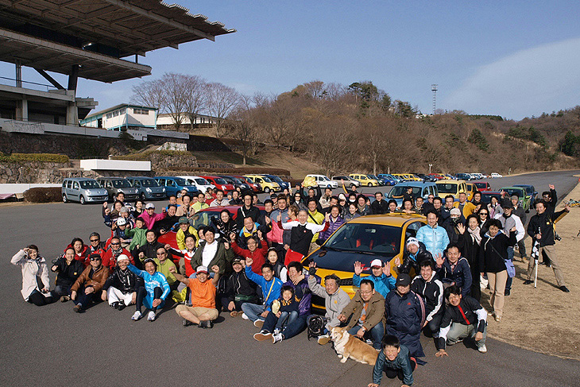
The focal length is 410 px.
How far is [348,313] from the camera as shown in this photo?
5555 mm

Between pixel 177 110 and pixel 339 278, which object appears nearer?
pixel 339 278

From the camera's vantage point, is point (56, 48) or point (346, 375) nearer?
point (346, 375)

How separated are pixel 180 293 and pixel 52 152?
4048cm

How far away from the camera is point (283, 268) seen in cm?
682

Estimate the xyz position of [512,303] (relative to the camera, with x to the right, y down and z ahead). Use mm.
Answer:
(4063, 1999, 7543)

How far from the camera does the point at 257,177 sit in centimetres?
3809

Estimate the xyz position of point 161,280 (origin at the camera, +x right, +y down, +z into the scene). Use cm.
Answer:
(-221, 150, 712)

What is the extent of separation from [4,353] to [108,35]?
155 feet

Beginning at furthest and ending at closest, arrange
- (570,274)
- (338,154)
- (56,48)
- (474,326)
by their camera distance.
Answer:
(338,154) → (56,48) → (570,274) → (474,326)

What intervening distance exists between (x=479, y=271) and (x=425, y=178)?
5847 centimetres

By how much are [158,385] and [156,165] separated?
4164 cm

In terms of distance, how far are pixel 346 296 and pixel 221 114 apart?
2631 inches

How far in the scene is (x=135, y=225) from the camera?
9.45 m

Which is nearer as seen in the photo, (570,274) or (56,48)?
(570,274)

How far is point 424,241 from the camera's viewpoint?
728 centimetres

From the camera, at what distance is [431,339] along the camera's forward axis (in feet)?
19.3

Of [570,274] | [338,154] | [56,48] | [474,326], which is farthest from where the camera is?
[338,154]

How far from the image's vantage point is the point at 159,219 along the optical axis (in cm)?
1006

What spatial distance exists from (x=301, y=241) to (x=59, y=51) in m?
44.2

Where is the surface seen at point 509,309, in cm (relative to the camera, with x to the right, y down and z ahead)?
(382, 202, 719)

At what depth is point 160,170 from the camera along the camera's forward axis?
43812 millimetres

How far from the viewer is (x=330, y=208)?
10.0m
